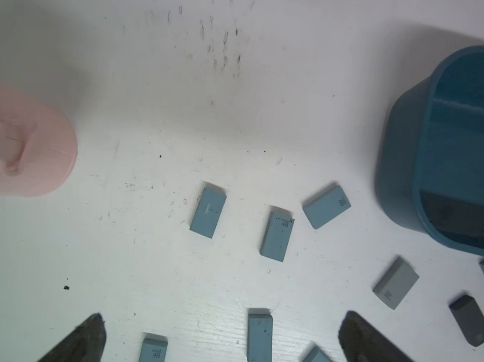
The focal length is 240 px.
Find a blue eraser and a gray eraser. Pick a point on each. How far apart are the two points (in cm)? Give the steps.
Blue eraser: at (331, 204), depth ≈ 25.1 cm
Gray eraser: at (399, 278), depth ≈ 25.3 cm
Gap across the image ≈ 10.4 cm
Depth gap = 25.3 - 25.1 = 0.2 cm
Distance = √(gap across the image² + depth gap²) = √(10.4² + 0.2²) = 10.4 cm
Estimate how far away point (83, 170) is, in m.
0.246
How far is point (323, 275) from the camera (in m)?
0.258
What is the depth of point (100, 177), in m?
0.247
